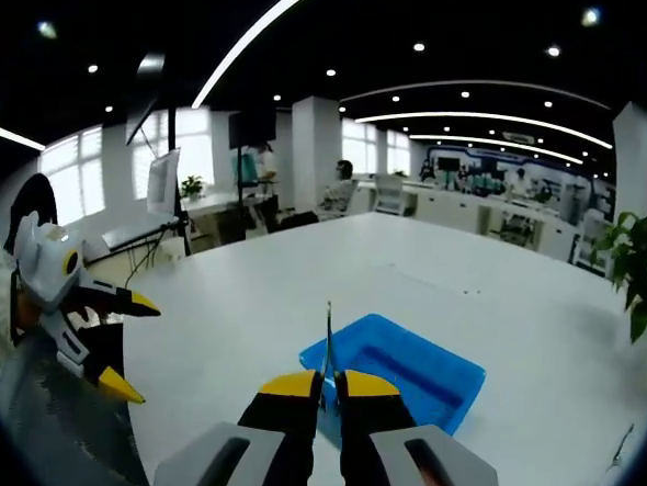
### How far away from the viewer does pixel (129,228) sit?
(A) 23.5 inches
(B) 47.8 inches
(A)

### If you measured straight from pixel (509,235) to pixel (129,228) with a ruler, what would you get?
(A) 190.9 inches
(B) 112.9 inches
(A)

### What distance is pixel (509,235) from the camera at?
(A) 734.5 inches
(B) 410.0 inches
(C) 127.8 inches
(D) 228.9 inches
(C)

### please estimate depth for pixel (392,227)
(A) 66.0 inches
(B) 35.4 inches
(B)

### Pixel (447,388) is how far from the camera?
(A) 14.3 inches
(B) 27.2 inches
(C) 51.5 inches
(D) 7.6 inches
(D)

